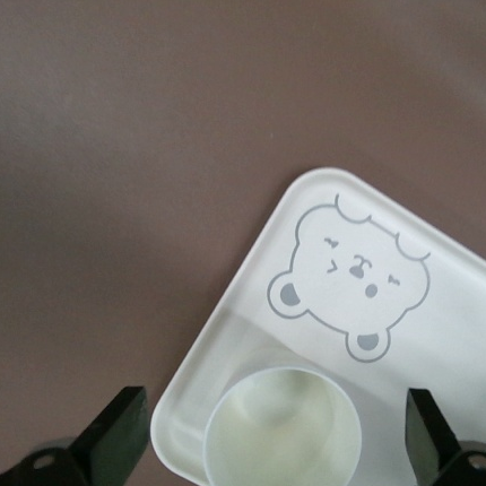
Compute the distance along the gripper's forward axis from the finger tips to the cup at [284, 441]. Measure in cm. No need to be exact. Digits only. 10
